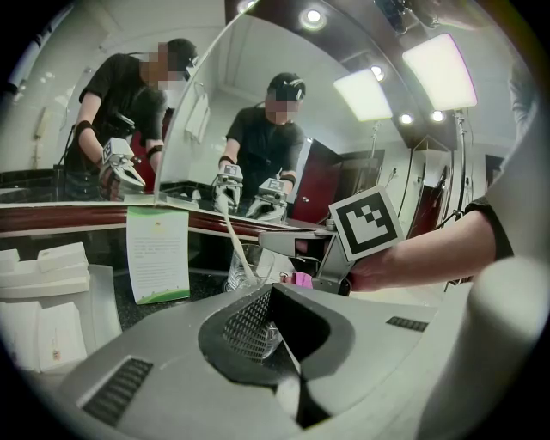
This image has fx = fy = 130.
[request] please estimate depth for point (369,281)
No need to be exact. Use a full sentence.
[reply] Point (369,281) has a depth from the camera of 13 centimetres.
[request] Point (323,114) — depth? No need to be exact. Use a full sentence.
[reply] The depth at point (323,114) is 132 centimetres.
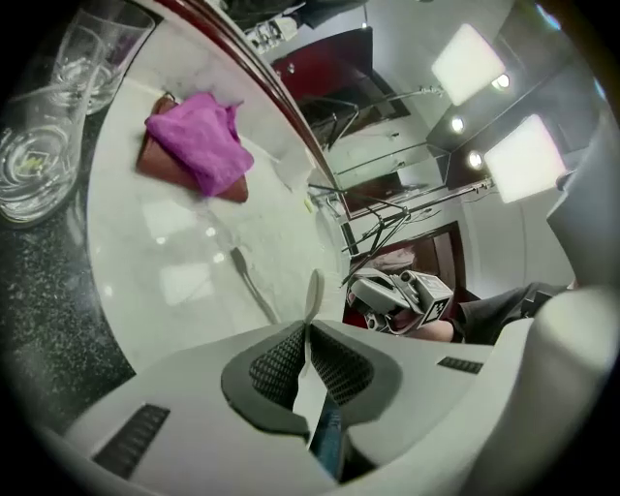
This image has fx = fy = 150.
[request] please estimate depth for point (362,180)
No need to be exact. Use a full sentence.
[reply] Point (362,180) has a depth from the camera of 133 centimetres.
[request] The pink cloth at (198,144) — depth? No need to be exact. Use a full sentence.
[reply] The depth at the pink cloth at (198,144) is 12 centimetres.
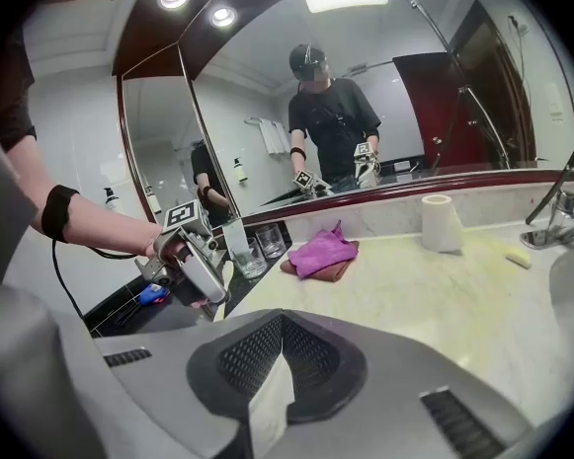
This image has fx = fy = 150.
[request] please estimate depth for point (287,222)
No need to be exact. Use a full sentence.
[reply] Point (287,222) has a depth from the camera of 49 centimetres.
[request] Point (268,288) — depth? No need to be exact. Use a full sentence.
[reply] The depth at point (268,288) is 33 centimetres.
